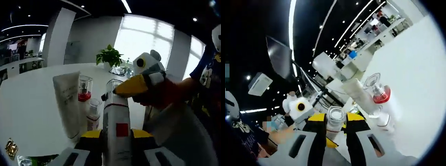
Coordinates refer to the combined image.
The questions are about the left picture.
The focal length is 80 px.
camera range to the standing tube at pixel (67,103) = 13 cm
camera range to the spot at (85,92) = 18 cm
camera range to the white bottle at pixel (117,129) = 8 cm
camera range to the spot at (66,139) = 17 cm
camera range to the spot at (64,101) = 12 cm
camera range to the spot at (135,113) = 36 cm
